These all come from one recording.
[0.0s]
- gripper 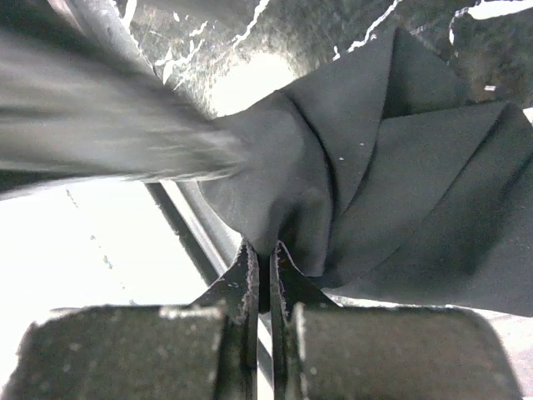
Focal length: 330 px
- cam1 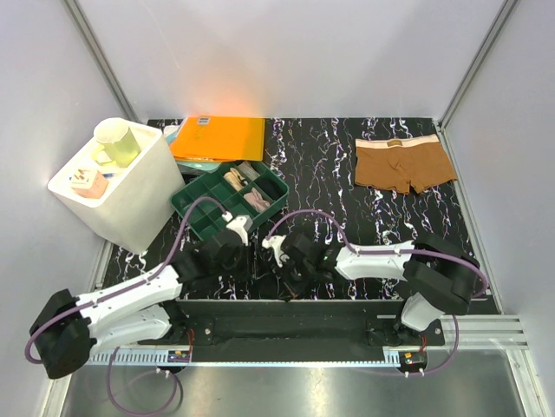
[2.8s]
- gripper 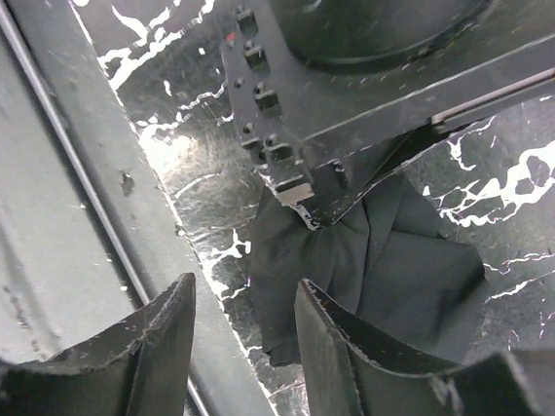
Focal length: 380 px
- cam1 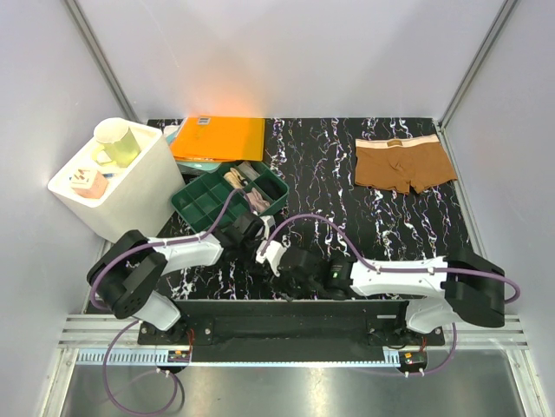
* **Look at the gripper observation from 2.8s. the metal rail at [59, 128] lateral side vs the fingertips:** Left.
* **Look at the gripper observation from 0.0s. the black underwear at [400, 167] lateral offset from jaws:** Right by 5.0 cm.
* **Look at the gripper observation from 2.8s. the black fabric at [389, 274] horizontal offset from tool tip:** Right by 7.8 cm.
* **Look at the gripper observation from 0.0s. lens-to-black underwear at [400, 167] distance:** 11.9 cm.
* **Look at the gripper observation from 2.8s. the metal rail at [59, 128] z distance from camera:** 21.4 cm.
